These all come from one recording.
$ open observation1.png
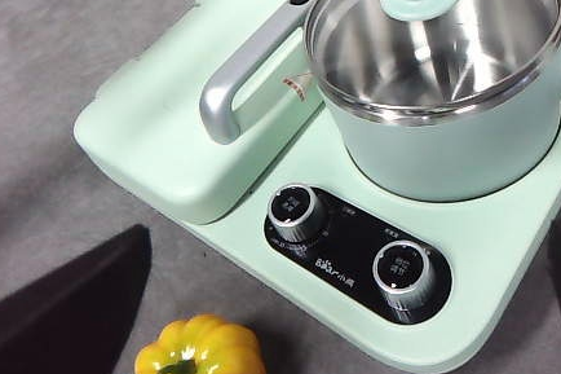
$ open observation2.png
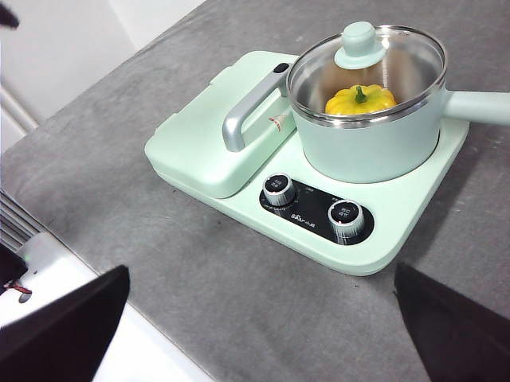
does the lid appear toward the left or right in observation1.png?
right
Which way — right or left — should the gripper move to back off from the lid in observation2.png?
left
